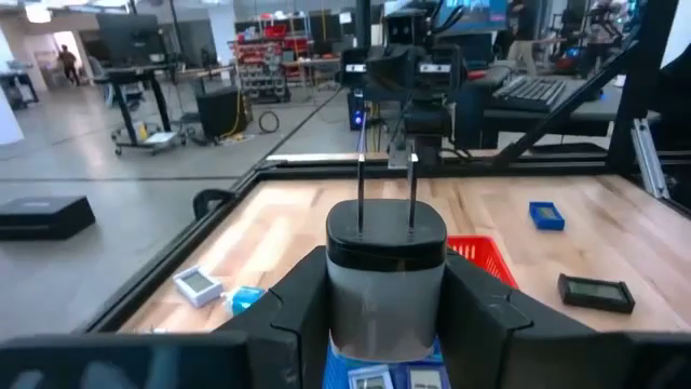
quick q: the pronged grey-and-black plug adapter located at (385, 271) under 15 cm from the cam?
yes
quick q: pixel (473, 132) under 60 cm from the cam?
no
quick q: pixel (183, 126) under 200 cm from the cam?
no
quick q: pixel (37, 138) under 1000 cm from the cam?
yes
